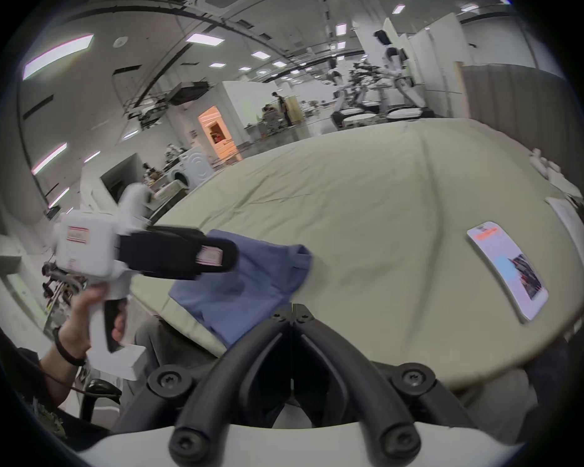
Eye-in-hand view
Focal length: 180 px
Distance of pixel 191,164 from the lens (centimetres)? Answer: 243.9 centimetres, roughly.
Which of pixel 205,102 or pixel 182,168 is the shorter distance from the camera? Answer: Pixel 182,168 is closer to the camera.
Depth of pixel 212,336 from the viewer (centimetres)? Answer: About 20.6 centimetres from the camera.
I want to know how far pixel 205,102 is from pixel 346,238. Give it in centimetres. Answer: About 868.1 centimetres, straight-line.
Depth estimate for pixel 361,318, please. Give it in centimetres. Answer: That's 16.2 centimetres.
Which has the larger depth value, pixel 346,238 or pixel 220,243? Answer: My answer is pixel 346,238.
